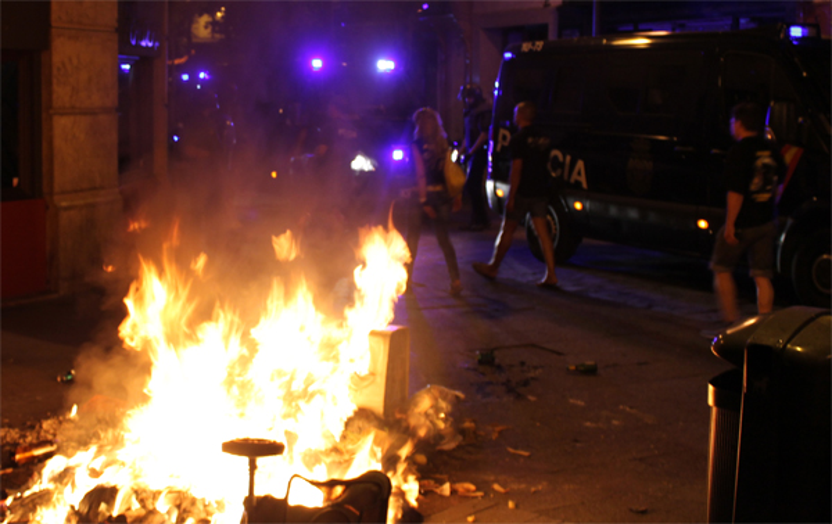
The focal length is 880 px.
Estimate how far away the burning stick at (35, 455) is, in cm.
464.5
